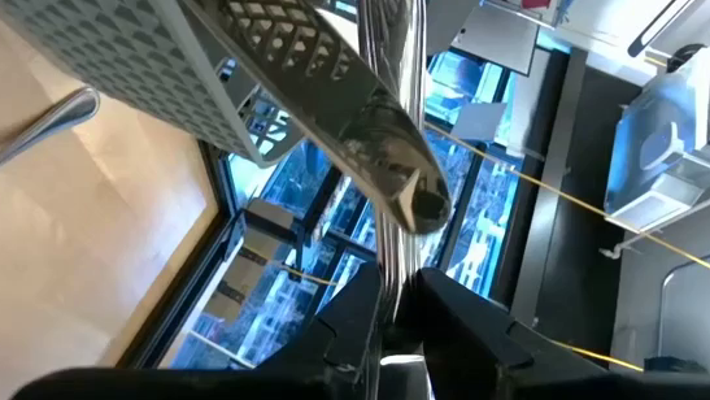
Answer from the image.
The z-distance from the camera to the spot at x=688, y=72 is 11.6 feet.
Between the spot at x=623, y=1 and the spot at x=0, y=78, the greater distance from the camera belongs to the spot at x=623, y=1.
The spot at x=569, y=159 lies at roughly 13.0 feet from the camera.
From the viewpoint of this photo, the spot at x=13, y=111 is 0.7 feet away.
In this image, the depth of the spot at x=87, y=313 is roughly 1.2 feet.
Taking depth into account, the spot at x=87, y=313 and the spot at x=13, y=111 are 0.7 feet apart.
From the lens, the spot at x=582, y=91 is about 13.9 feet away.
